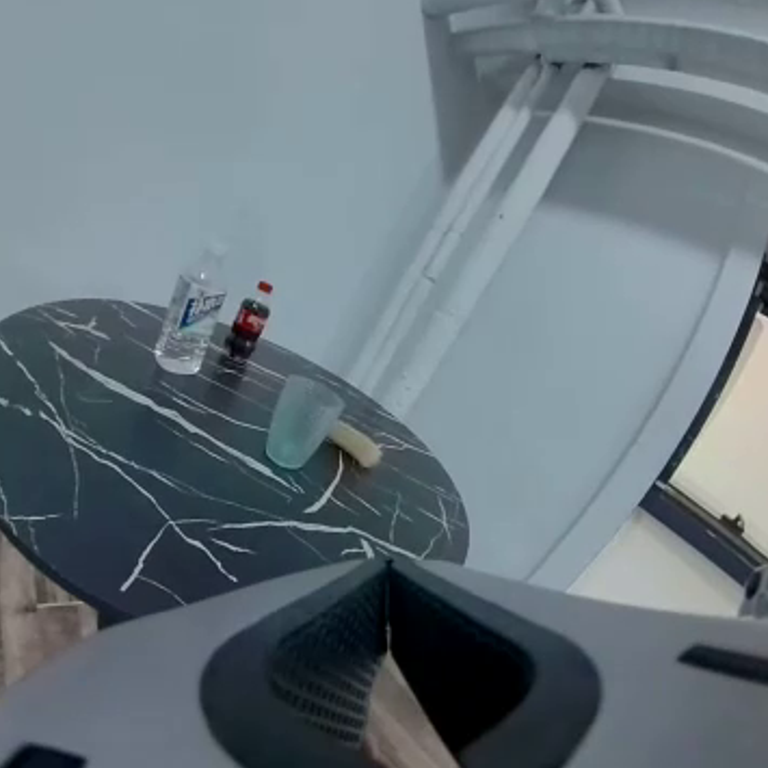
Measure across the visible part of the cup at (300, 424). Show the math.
Real size ≈ 6.6 cm
Edges: (274, 413), (326, 435)
Size in pixels = √((326 - 274)² + (435 - 413)²) = 56 px
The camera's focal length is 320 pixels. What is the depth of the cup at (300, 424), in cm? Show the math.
Depth = focal length · real size / size in pixels = 320 · 6.6 / 56 = 37.7 cm
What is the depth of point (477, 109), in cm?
103.9
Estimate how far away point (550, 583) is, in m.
0.765
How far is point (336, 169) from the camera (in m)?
0.902
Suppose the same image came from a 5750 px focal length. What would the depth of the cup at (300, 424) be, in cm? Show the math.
Depth = focal length · real size / size in pixels = 5750 · 6.6 / 56 = 677.7 cm
